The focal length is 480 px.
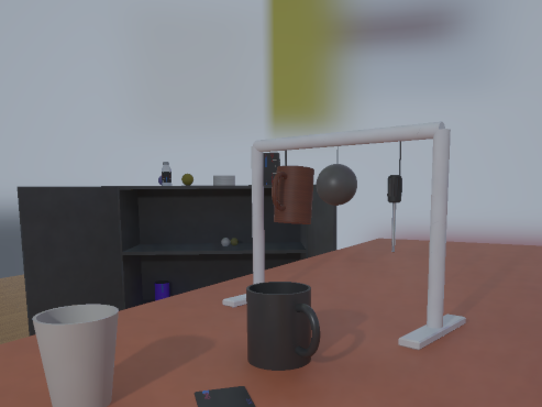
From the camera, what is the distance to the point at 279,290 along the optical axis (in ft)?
2.01

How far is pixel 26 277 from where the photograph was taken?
1846mm

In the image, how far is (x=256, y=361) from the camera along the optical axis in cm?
55.0

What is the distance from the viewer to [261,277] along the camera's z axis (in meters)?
0.90

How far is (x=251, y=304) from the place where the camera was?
1.820ft

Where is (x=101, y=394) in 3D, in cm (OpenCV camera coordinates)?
(-16.3, 18.3, 44.4)

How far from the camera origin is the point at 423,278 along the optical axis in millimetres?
1090

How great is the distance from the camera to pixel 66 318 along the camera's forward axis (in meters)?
0.48

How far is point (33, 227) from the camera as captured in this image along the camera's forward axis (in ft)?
6.14

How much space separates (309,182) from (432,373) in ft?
1.38

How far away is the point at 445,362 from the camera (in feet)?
1.83

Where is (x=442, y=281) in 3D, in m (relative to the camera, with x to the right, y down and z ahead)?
(0.240, 0.109, 0.657)

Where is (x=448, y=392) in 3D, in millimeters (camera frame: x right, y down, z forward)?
(183, 196, 474)
